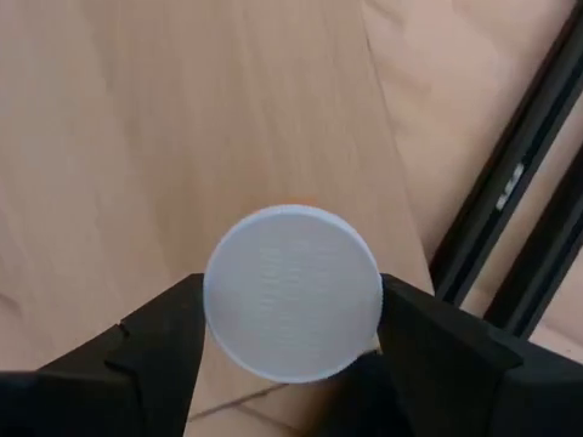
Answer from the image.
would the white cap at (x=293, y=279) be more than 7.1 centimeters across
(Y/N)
N.

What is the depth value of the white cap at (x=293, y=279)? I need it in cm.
9.4

